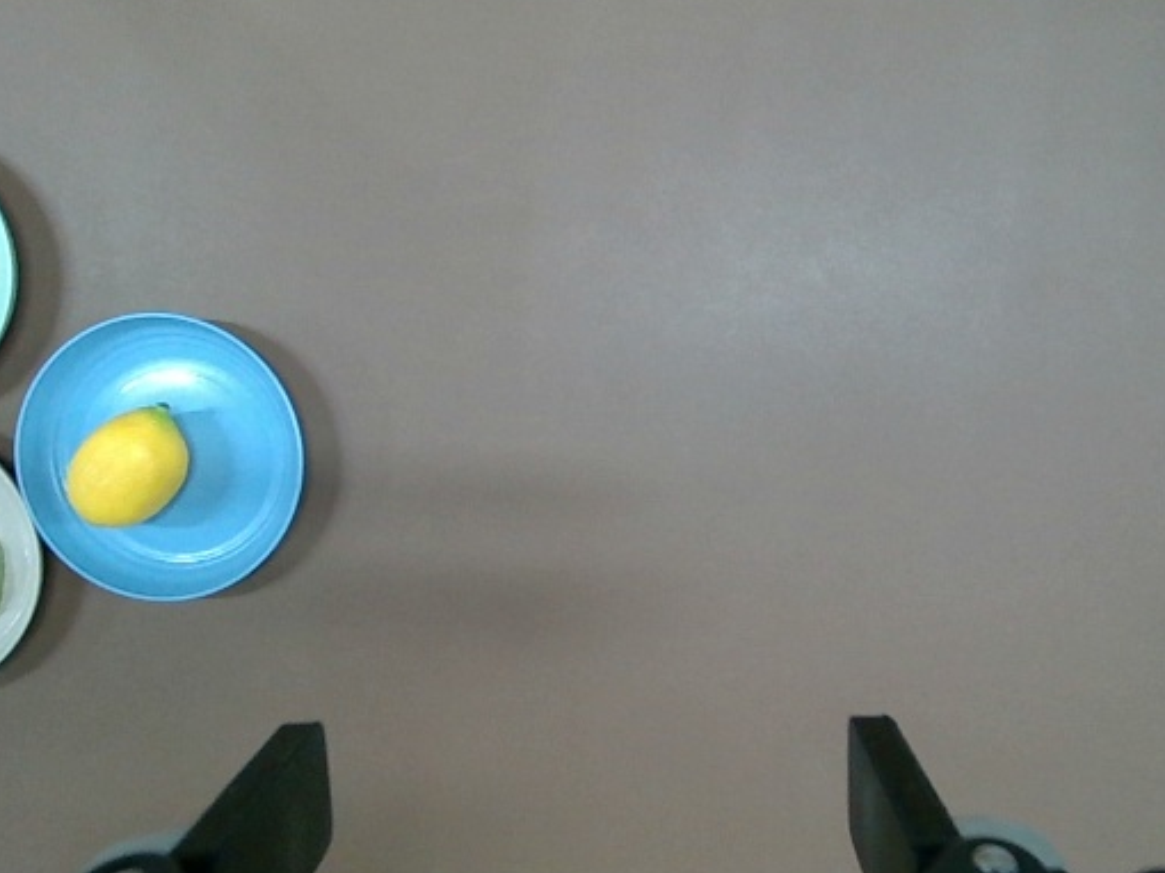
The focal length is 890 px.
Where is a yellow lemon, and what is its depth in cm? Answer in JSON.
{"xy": [126, 465], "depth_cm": 55.9}
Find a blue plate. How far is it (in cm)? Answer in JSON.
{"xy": [238, 533], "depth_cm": 62.4}
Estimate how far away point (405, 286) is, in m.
0.62
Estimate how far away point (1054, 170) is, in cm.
60.5
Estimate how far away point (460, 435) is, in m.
0.62
